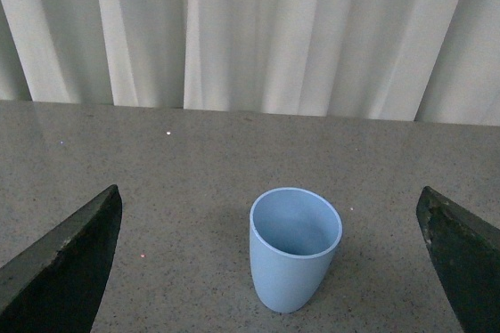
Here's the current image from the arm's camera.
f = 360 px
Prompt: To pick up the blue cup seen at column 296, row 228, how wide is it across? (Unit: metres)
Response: roughly 0.074m

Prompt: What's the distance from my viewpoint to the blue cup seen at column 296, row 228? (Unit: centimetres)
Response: Roughly 36.2cm.

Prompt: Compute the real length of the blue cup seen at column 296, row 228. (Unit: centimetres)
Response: Approximately 11.3cm.

